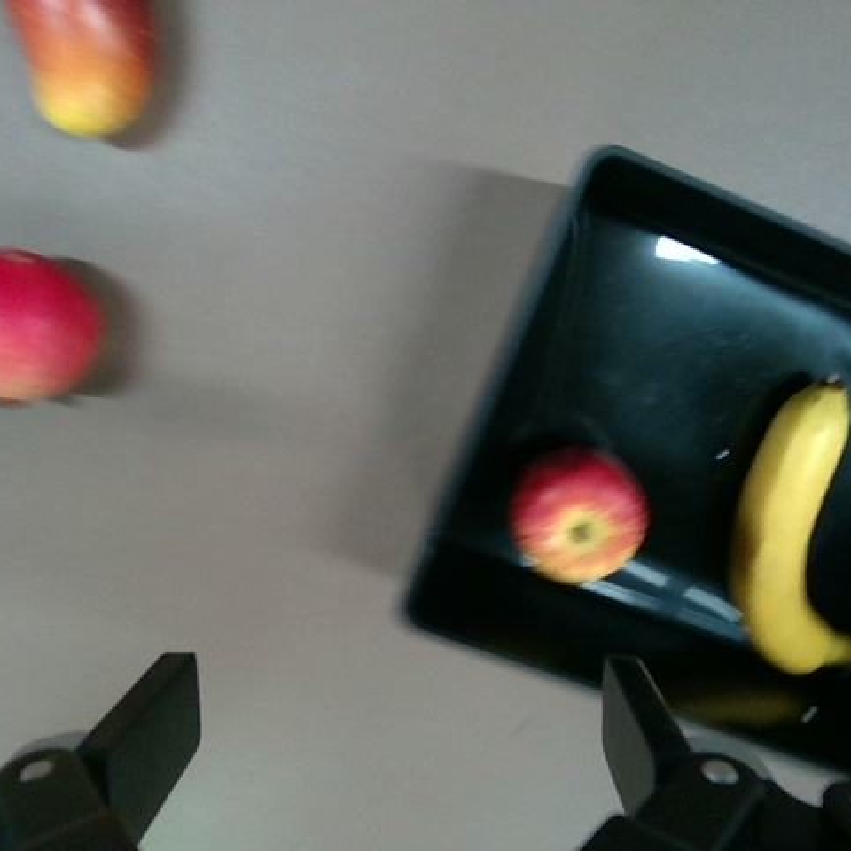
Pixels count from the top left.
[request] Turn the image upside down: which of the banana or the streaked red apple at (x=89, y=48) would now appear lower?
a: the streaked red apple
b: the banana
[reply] a: the streaked red apple
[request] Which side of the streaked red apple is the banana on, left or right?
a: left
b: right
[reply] b: right
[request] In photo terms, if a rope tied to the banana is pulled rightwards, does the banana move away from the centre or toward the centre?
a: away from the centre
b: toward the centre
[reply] a: away from the centre
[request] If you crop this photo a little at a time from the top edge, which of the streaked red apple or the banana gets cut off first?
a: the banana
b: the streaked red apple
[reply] b: the streaked red apple
